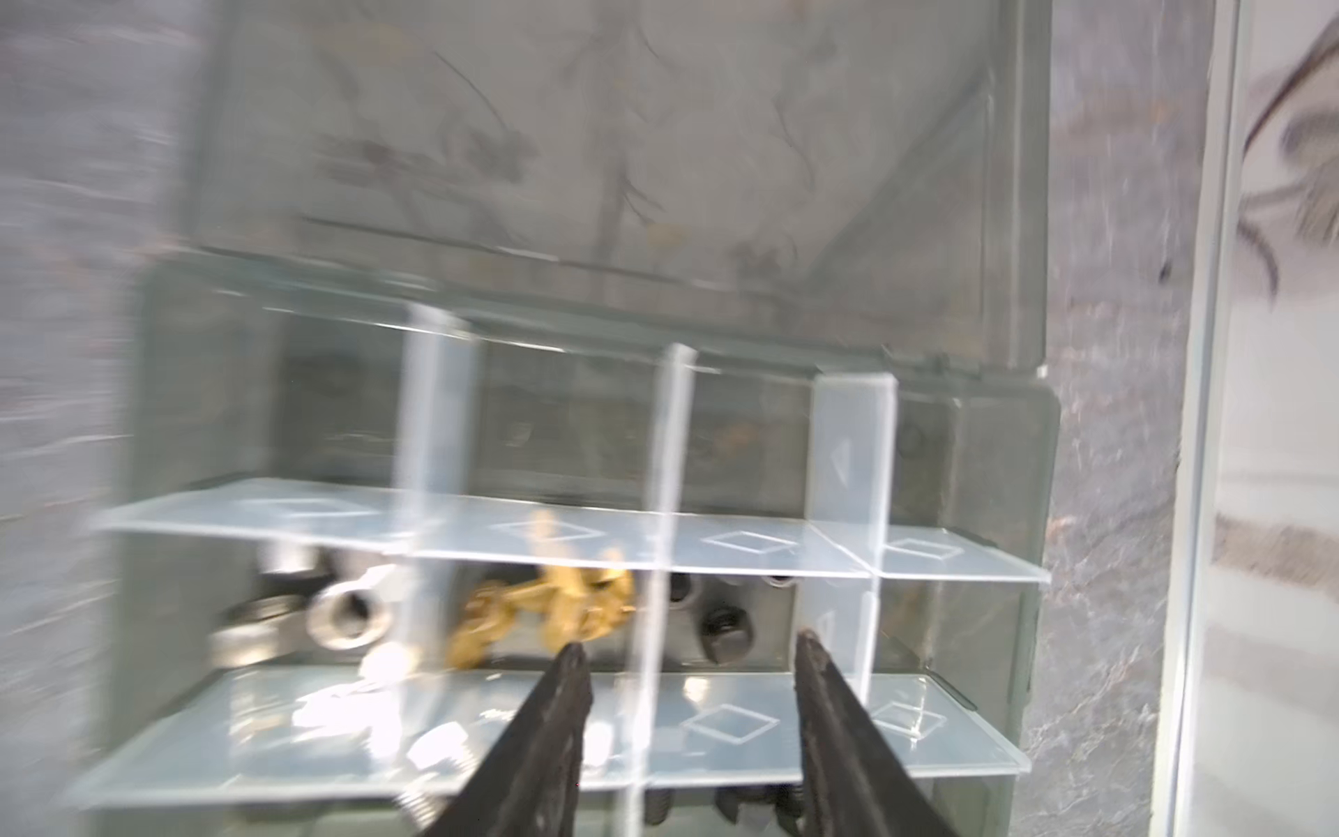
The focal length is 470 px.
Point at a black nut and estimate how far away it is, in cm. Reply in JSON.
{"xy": [727, 626], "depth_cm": 19.9}
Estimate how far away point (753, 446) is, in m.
0.206
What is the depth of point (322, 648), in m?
0.177
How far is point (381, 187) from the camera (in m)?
0.177
